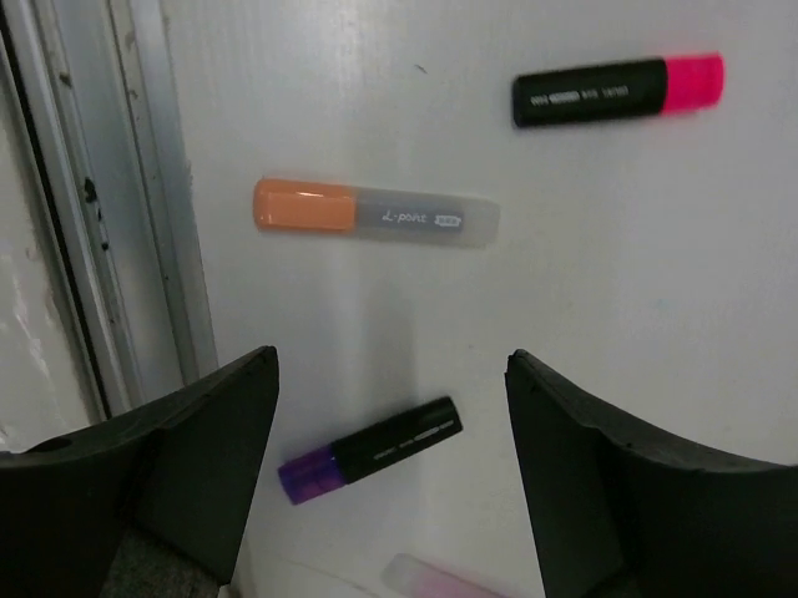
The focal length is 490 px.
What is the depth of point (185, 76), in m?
0.207
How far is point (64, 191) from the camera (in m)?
0.215
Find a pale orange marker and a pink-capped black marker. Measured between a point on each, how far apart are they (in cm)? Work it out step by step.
Pale orange marker: at (283, 204), depth ≈ 21.9 cm
Pink-capped black marker: at (686, 84), depth ≈ 23.6 cm
Difference across the image ≈ 20.1 cm
Depth difference = 23.6 - 21.9 = 1.7 cm
Total distance = sqrt(difference across the image^2 + depth difference^2) = sqrt(20.1^2 + 1.7^2) = 20.2 cm
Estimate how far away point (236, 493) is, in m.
0.115
